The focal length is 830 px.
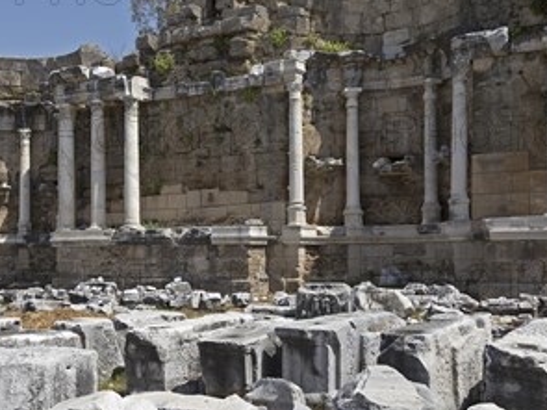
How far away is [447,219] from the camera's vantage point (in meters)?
16.9

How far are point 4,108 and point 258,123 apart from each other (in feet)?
26.7

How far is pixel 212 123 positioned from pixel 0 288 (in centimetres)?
715

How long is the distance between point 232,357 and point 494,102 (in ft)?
34.5

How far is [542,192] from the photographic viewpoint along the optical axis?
15842 millimetres

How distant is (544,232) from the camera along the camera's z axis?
14.5m

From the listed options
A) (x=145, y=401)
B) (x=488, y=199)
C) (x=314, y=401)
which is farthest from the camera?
(x=488, y=199)

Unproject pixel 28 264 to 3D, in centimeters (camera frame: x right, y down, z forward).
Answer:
(-661, 161, 2190)

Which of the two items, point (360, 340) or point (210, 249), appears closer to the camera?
point (360, 340)

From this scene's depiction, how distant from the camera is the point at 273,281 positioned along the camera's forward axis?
17.8 meters

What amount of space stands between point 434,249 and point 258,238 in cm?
358

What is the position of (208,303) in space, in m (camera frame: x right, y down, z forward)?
(-1.21, 1.82, 15.27)

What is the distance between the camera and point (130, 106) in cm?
1991

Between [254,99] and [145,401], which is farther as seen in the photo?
[254,99]

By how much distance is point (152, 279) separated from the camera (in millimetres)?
18621

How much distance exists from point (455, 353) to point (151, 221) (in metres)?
13.7

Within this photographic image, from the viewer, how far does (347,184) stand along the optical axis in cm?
1799

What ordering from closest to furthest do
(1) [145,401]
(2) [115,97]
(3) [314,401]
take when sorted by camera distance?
(1) [145,401]
(3) [314,401]
(2) [115,97]

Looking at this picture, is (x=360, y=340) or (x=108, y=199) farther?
(x=108, y=199)

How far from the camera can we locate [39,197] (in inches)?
884

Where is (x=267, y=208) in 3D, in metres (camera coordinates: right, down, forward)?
(-0.14, 0.08, 18.58)

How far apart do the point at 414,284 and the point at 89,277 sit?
8317 mm

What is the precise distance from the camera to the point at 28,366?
562 cm
